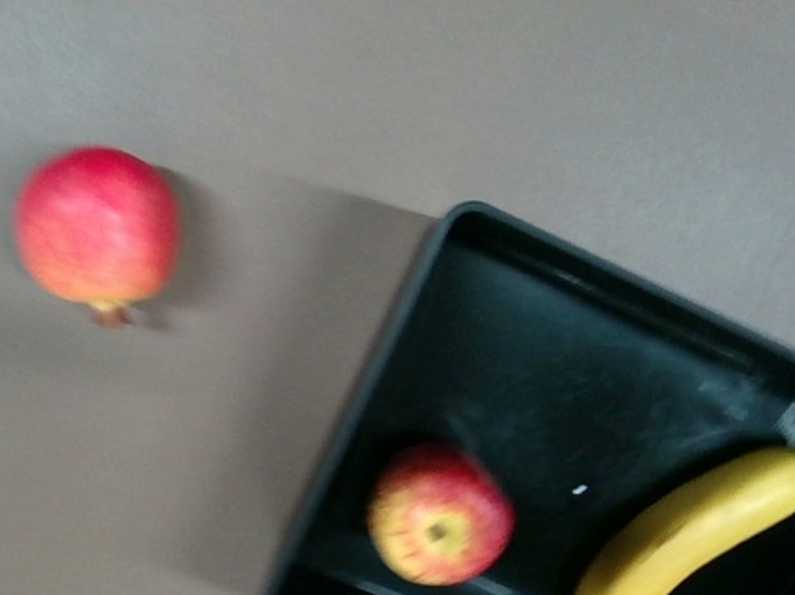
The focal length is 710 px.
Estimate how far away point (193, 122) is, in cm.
37.5
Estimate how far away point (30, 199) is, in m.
0.33
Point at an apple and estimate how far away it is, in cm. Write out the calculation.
Pixel: (437, 511)
Edges: (385, 466), (488, 569)
Span in the image = sqrt((488 - 385)^2 + (569 - 466)^2) = 146 px
Real span ≈ 7.5 cm
Distance = focal length * real span / span in the image = 710 * 7.5 / 146 = 36.5 cm
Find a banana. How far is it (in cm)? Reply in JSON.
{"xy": [757, 489], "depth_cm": 38.3}
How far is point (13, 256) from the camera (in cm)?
39.7
